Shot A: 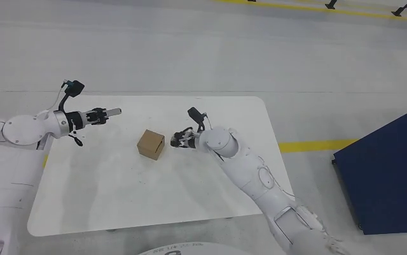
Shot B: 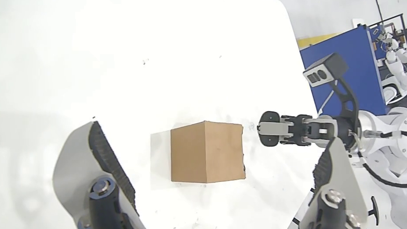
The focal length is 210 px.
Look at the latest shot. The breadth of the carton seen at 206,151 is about 4 in.
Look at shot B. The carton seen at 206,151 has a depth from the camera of 11 in.
